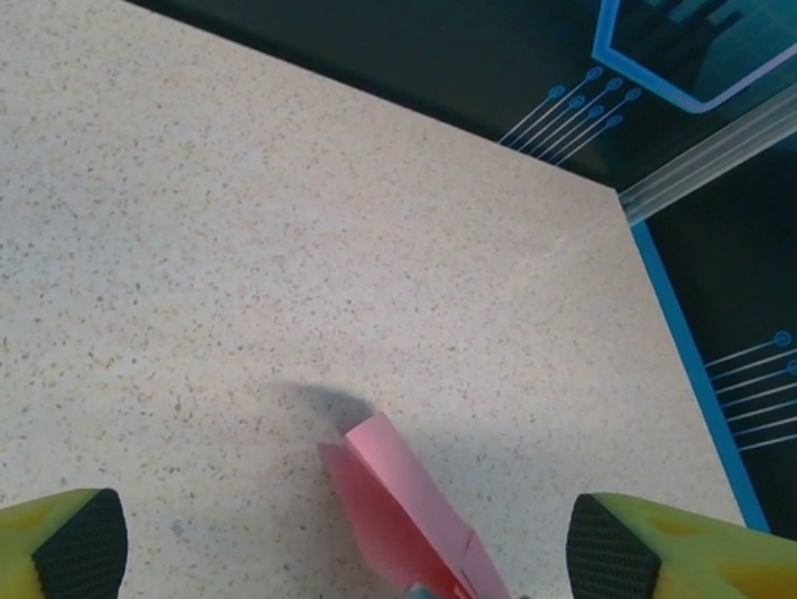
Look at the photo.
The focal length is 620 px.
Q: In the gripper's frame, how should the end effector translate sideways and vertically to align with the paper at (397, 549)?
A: 3.2 centimetres right, then 23.2 centimetres down
